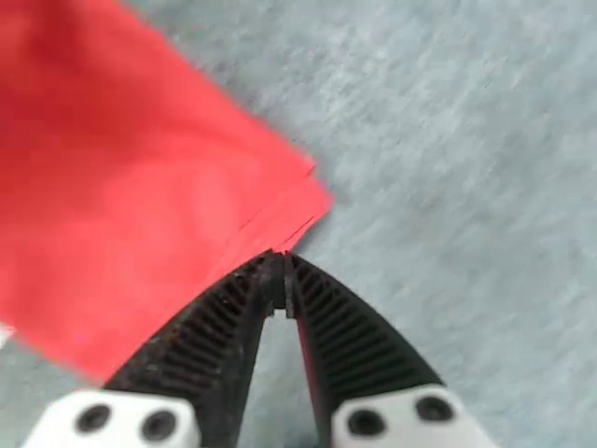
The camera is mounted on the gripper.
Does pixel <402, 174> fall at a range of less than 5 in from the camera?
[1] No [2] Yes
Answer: [1] No
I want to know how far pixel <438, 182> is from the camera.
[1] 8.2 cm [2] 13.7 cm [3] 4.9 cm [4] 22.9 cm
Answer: [4] 22.9 cm
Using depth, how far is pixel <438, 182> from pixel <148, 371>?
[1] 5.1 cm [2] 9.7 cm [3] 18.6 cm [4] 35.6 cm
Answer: [3] 18.6 cm
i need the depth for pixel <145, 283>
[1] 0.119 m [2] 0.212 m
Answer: [2] 0.212 m
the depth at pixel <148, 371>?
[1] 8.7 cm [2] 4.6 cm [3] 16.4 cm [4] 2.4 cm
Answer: [1] 8.7 cm
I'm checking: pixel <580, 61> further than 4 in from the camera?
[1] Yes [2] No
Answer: [1] Yes
